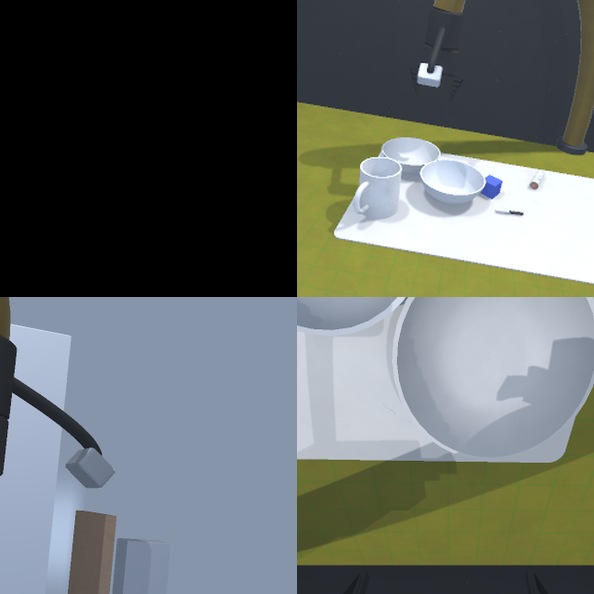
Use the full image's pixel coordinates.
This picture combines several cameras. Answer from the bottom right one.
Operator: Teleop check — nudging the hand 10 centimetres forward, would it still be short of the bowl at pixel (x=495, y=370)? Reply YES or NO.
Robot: YES.
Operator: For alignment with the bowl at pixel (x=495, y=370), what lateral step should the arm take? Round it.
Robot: 3 centimetres to the right.
